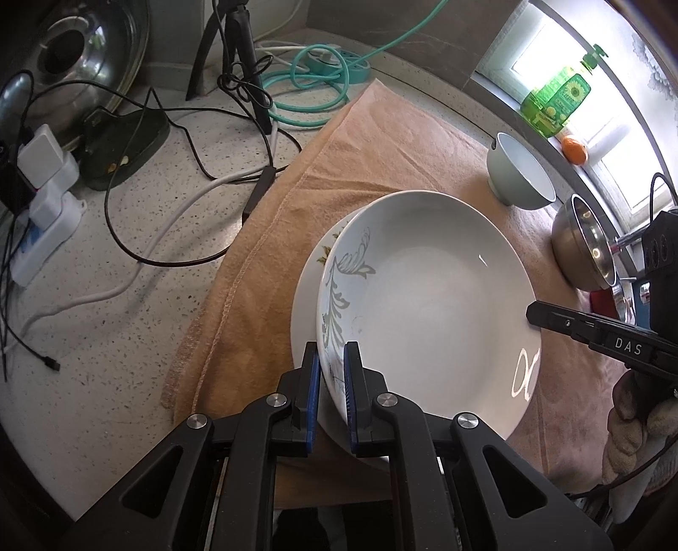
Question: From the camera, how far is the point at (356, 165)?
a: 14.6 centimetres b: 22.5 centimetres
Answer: b

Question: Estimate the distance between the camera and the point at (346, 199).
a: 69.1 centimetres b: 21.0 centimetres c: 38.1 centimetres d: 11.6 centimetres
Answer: b

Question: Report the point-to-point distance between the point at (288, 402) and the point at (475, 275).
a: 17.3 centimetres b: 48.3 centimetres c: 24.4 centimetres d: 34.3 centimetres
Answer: a

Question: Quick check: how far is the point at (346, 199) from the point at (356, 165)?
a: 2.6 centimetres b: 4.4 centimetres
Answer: b

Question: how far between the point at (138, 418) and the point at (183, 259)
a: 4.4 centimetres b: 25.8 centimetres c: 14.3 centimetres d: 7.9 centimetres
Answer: c

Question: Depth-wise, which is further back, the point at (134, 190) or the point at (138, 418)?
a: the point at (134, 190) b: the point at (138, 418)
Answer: a

